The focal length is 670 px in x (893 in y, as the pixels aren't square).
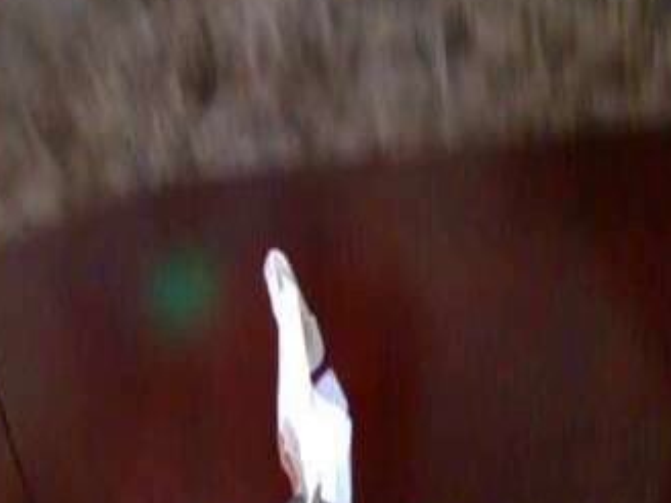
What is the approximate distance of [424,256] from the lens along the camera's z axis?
564mm

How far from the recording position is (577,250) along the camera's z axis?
57.1cm

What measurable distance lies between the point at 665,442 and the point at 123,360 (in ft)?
1.702

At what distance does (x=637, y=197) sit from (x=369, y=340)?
0.230m

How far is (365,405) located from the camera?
0.625 metres

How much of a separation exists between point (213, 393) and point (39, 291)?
0.168m

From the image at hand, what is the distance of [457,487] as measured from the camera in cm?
67.2

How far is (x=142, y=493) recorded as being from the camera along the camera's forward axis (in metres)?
0.649

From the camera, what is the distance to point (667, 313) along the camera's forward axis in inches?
23.84

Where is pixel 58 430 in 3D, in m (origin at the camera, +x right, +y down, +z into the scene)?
(-0.266, 0.128, 0.609)

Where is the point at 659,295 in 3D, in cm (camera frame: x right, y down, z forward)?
(27.5, 2.9, 59.8)

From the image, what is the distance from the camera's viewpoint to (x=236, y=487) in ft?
2.140

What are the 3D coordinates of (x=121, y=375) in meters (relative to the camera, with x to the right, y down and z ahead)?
(-0.196, 0.084, 0.589)

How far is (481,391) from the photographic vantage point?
2.056 ft

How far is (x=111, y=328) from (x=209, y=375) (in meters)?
0.093

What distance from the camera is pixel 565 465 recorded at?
67.0 cm

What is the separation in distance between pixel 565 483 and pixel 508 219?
248mm

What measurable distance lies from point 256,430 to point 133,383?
121 millimetres
